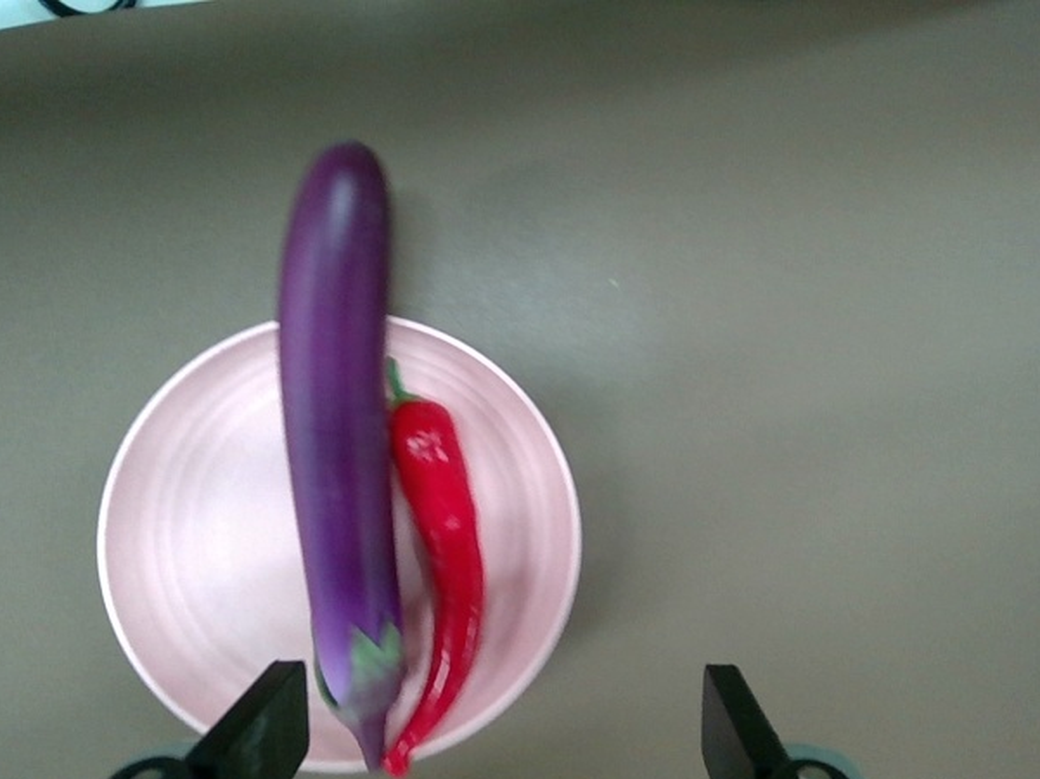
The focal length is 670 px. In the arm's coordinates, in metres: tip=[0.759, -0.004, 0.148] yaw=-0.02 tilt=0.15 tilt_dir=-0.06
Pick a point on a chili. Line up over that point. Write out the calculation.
Chili: at (443, 554)
Going straight down, the gripper lands at: (482, 531)
Gap right in the picture ~ -0.018 m
Gap up in the picture ~ -0.006 m
Picture right, in the arm's axes = (cos(yaw), sin(yaw)) = (cos(-0.02), sin(-0.02)) = (1.000, -0.020)
Picture up, in the arm's axes = (-sin(yaw), cos(yaw)) = (0.020, 1.000)
Move = gap right * picture right + gap up * picture up = -0.018 * (1.000, -0.020) + (-0.006) * (0.020, 1.000) = (-0.018, -0.006) m
Target = tip + move = (0.759, -0.004) + (-0.018, -0.006) = (0.741, -0.010) m
Distance to move = sqrt((-0.018)**2 + (-0.006)**2) = 0.019 m
Already lined up (within 0.02 m)? 0.019 < 0.02, so yes
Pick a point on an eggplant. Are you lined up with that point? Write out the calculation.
Eggplant: at (340, 450)
Going straight down, the gripper lands at: (482, 531)
Gap right in the picture ~ -0.056 m
Gap up in the picture ~ 0.044 m
Picture right, in the arm's axes = (cos(yaw), sin(yaw)) = (cos(-0.02), sin(-0.02)) = (1.000, -0.020)
Picture up, in the arm's axes = (-sin(yaw), cos(yaw)) = (0.020, 1.000)
Move = gap right * picture right + gap up * picture up = -0.056 * (1.000, -0.020) + 0.044 * (0.020, 1.000) = (-0.055, 0.045) m
Target = tip + move = (0.759, -0.004) + (-0.055, 0.045) = (0.704, 0.041) m
Distance to move = sqrt((-0.055)**2 + 0.045**2) = 0.071 m
Lined up (within 0.02 m)? 0.071 >= 0.02, so no
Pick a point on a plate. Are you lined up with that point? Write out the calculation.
Plate: at (184, 539)
Going straight down, the gripper lands at: (482, 531)
Gap right in the picture ~ -0.128 m
Gap up in the picture ~ 0.004 m
Picture right, in the arm's axes = (cos(yaw), sin(yaw)) = (cos(-0.02), sin(-0.02)) = (1.000, -0.020)
Picture up, in the arm's axes = (-sin(yaw), cos(yaw)) = (0.020, 1.000)
Move = gap right * picture right + gap up * picture up = -0.128 * (1.000, -0.020) + 0.004 * (0.020, 1.000) = (-0.128, 0.007) m
Target = tip + move = (0.759, -0.004) + (-0.128, 0.007) = (0.631, 0.003) m
Distance to move = sqrt((-0.128)**2 + 0.007**2) = 0.128 m
Lined up (within 0.02 m)? 0.128 >= 0.02, so no
